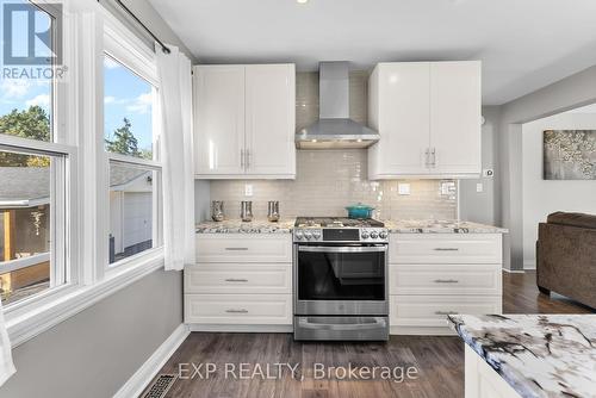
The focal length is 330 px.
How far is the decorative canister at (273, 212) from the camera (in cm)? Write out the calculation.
Edge pixels: (273, 200), (273, 222)
Real span ≈ 21.3 cm
Span in the image = 222 − 200 = 22 px
Distance from the camera = focal length × real span ÷ span in the image = 330 × 21.3 ÷ 22 = 319.5 cm
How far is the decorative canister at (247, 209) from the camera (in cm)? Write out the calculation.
Edge pixels: (246, 200), (246, 221)
Real span ≈ 21.0 cm
Span in the image = 221 − 200 = 21 px
Distance from the camera = focal length × real span ÷ span in the image = 330 × 21.0 ÷ 21 = 330.0 cm
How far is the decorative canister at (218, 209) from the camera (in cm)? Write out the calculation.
Edge pixels: (217, 200), (217, 221)
Real span ≈ 21.3 cm
Span in the image = 221 − 200 = 21 px
Distance from the camera = focal length × real span ÷ span in the image = 330 × 21.3 ÷ 21 = 334.7 cm
